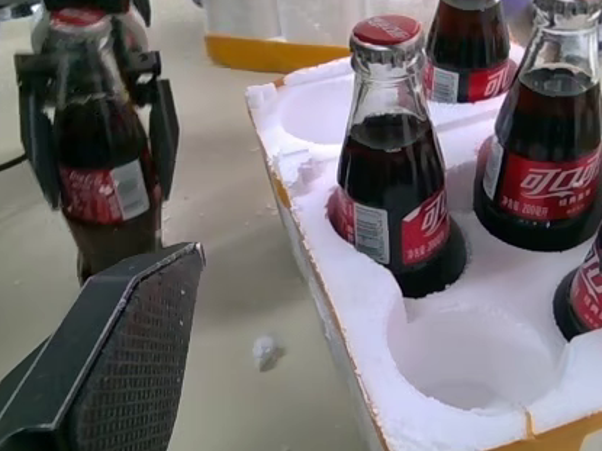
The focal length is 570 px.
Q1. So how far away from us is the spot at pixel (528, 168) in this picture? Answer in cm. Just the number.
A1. 25.0

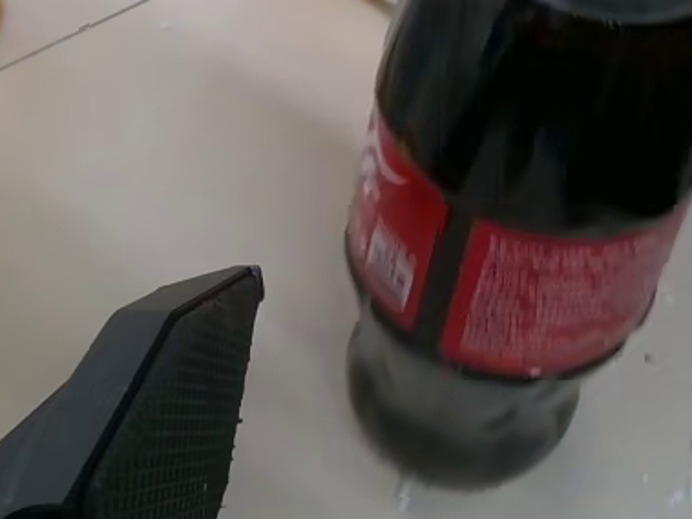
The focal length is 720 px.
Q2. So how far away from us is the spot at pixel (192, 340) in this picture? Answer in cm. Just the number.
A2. 8.2

